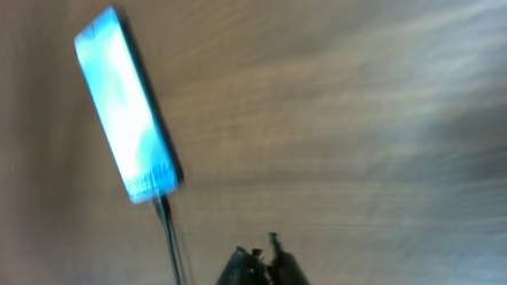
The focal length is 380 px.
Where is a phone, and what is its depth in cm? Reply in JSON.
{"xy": [106, 54], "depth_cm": 32.5}
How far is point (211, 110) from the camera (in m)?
0.28
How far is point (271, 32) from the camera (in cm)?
24.5
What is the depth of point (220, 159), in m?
0.29
